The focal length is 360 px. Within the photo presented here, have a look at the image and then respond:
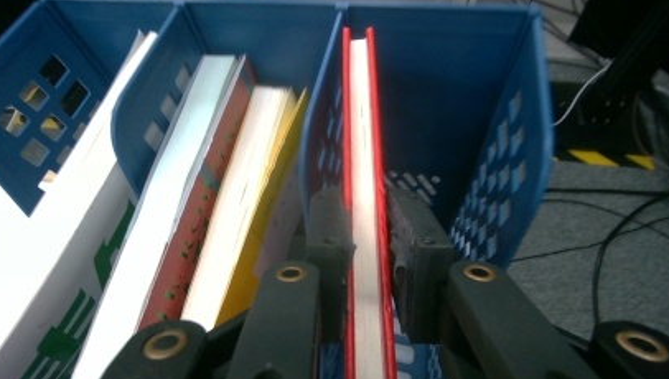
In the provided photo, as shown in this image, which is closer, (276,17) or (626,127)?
(276,17)

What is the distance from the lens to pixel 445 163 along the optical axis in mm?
252

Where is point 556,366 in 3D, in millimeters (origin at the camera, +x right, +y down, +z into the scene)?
(29, 23, 47)

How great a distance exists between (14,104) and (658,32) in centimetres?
129.1

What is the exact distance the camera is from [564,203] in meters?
1.09

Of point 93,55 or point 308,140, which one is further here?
point 93,55

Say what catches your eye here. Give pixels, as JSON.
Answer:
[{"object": "red book", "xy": [369, 142]}]

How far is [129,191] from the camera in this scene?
0.528 ft

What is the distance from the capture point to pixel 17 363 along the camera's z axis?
0.412 ft

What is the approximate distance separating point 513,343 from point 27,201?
0.24 metres

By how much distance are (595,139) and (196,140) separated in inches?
53.68

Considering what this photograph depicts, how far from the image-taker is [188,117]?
6.99 inches

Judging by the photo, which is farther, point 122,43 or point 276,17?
point 122,43

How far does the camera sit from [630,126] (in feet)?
3.87

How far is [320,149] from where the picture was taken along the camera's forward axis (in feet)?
0.50

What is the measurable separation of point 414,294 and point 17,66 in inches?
8.80

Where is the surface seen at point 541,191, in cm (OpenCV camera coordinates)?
(6.8, 0.1, 11.8)

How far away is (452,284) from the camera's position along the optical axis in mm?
68
